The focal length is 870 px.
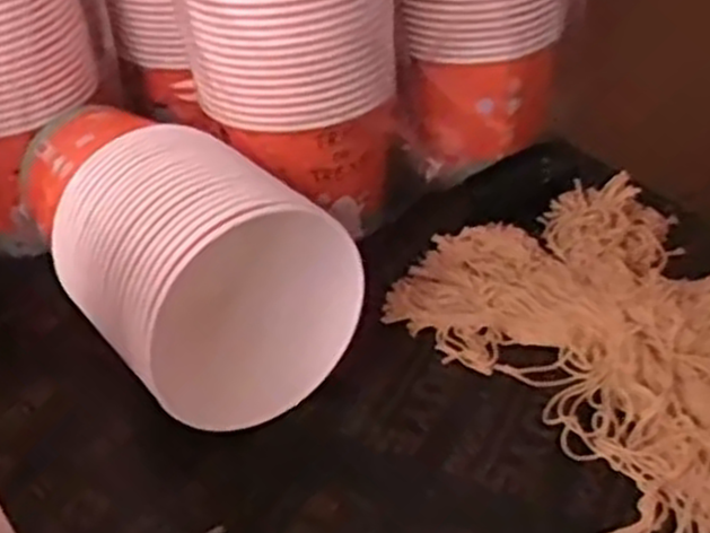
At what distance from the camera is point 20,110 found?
711 mm

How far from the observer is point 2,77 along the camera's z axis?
2.255 ft

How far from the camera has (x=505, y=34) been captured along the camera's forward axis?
74.8cm

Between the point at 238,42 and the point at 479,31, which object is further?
the point at 479,31

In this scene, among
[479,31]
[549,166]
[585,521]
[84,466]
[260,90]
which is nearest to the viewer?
[585,521]

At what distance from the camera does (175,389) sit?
0.554 meters

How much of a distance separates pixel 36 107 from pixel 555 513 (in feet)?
1.684

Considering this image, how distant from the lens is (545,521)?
0.534 metres

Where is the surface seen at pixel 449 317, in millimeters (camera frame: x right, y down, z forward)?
(73, 40, 675)

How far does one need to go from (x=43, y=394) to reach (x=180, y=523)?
184 mm

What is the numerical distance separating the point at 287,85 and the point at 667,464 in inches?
14.76

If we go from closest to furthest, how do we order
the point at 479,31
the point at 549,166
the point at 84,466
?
the point at 84,466 < the point at 479,31 < the point at 549,166

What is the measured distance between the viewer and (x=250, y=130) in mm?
695

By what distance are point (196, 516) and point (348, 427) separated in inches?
4.75

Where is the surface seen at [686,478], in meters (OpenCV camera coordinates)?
(0.204, 0.131, 0.537)

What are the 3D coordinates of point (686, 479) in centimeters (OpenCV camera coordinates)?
(20.4, 13.1, 53.6)

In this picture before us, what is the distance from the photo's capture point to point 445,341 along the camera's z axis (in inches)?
26.20

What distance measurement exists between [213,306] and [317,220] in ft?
0.282

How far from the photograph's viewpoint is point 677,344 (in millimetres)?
606

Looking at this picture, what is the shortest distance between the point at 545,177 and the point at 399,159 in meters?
0.168

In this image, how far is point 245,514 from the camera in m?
0.551

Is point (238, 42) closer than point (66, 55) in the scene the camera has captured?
Yes

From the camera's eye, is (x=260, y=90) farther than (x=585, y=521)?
Yes
